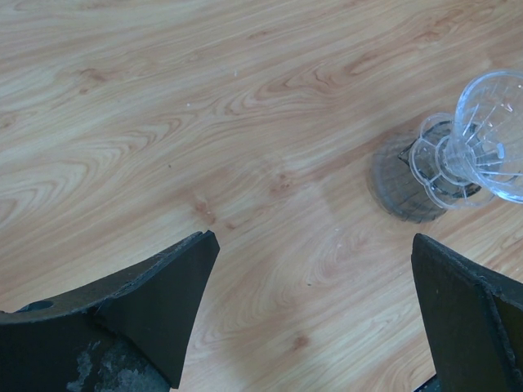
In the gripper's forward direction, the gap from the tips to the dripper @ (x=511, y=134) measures 6.2 inches.
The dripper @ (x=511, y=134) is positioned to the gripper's right.
